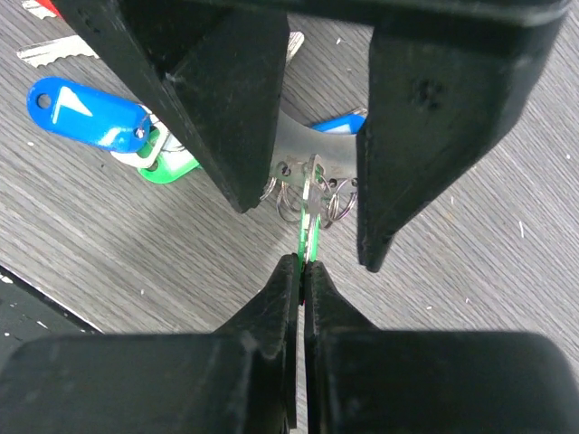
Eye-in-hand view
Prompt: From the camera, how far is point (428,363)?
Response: ~3.2 centimetres

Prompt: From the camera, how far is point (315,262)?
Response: ~13.7 centimetres

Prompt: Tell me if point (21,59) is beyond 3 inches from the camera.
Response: yes

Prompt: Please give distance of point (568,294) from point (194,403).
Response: ~26.3 centimetres

